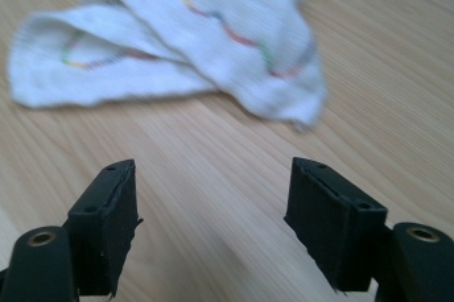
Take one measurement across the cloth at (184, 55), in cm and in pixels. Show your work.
True size: about 19.4 cm
Edge pixels: (11, 42), (321, 66)
Size in pixels = sqrt((321 - 11)^2 + (66 - 42)^2) = 311 px
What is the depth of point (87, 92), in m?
0.162
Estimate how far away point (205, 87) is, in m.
0.170
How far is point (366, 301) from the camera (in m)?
0.120
